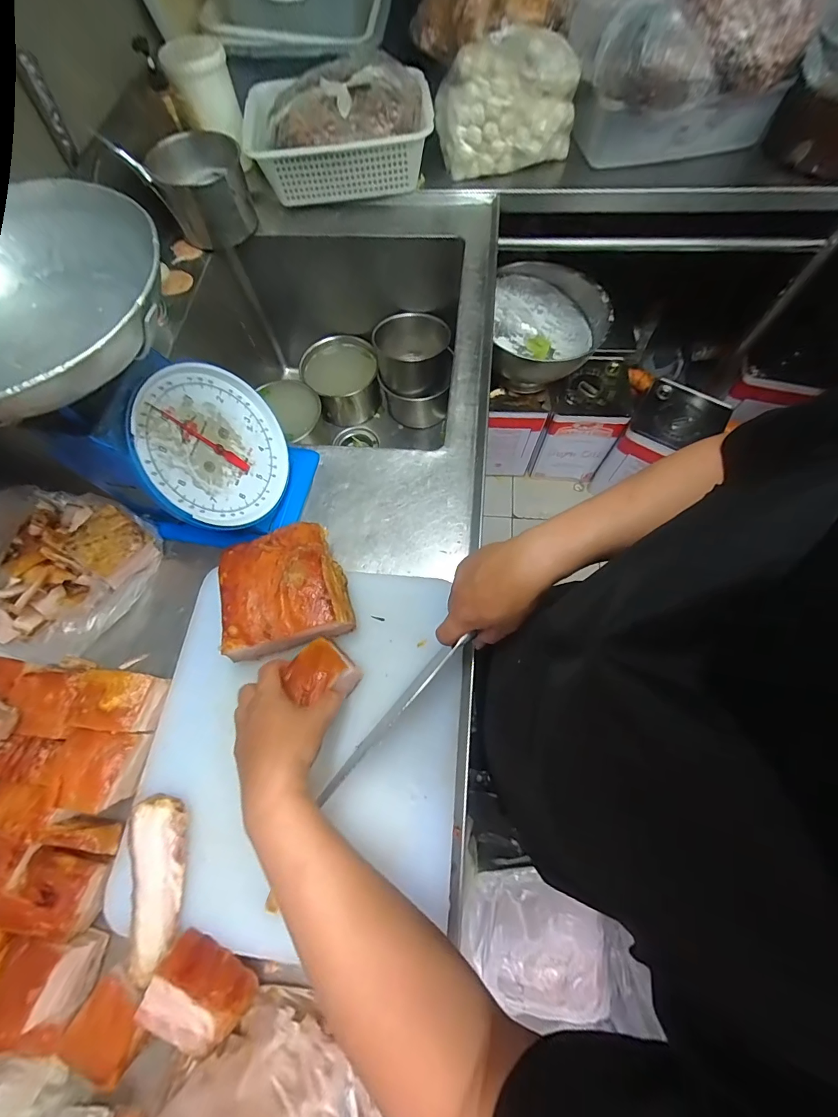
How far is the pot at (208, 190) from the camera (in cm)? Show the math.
Opposite edges: (180, 132), (233, 248)
Actual size ≈ 25.1 cm
Size in the image = √((233 − 180)² + (248 − 132)²) = 128 px
Focal length ≈ 410 px
Distance from the camera = focal length × actual size / size in the image = 410 × 25.1 / 128 = 80.4 cm
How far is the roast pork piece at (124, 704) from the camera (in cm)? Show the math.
Opposite edges: (69, 682), (167, 691)
Actual size ≈ 11.6 cm
Size in the image = √((167 − 69)² + (691 − 682)²) = 98 px
Distance from the camera = focal length × actual size / size in the image = 410 × 11.6 / 98 = 48.5 cm
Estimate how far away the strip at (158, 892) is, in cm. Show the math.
Opposite edges: (155, 795), (143, 988)
Actual size ≈ 18.9 cm
Size in the image = √((155 − 143)² + (988 − 795)²) = 193 px
Distance from the camera = focal length × actual size / size in the image = 410 × 18.9 / 193 = 40.2 cm
